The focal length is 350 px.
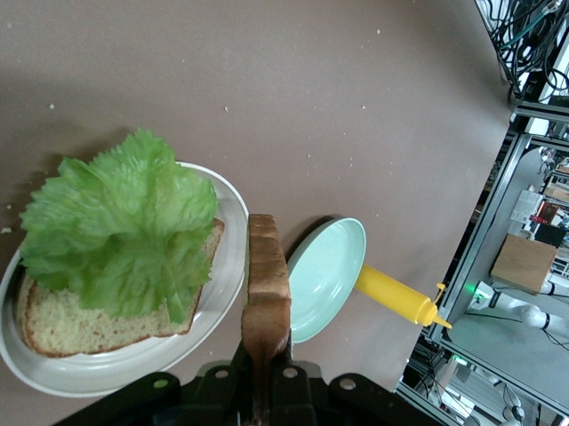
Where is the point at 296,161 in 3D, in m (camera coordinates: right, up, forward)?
(0.010, 0.062, 0.392)

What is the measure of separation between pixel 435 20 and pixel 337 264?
0.404m

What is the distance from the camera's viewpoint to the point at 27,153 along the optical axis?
0.665 ft

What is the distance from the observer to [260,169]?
0.353 m

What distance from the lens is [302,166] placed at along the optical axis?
40.3cm

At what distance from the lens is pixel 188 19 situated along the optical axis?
0.795 ft

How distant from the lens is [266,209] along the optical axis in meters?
0.383

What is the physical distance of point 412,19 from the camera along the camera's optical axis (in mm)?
466

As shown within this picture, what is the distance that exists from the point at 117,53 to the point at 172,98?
0.047 metres

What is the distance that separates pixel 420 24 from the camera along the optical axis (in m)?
0.486

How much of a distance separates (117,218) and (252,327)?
140 mm

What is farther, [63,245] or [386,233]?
[386,233]

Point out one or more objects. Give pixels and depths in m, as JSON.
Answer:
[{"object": "lettuce leaf", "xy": [120, 231], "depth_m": 0.227}, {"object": "bottom bread slice", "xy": [72, 324], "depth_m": 0.240}]

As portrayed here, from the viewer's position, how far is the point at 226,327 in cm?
40.8

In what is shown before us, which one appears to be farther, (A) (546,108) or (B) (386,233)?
(A) (546,108)

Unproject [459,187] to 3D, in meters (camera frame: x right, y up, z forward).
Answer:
(0.509, 0.086, 1.017)

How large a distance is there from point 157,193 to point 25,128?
0.081 m

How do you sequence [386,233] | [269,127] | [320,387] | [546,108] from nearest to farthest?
[320,387]
[269,127]
[386,233]
[546,108]
